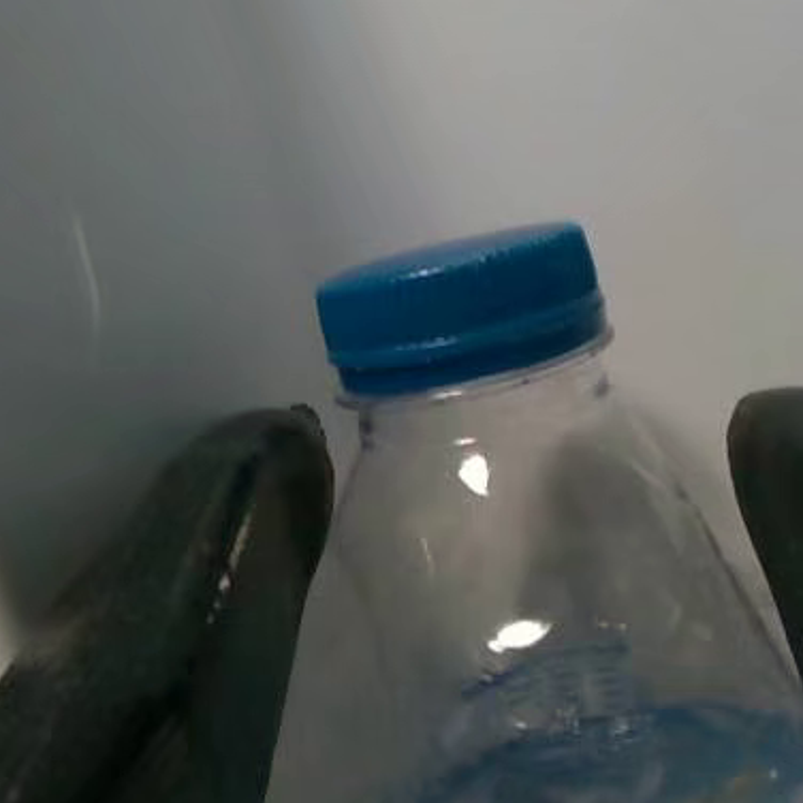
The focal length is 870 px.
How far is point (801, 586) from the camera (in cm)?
8.5
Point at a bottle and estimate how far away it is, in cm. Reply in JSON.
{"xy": [539, 663], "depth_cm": 9.2}
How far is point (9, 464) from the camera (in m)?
0.078
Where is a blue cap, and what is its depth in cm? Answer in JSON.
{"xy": [434, 317], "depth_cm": 8.8}
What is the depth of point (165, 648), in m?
0.061
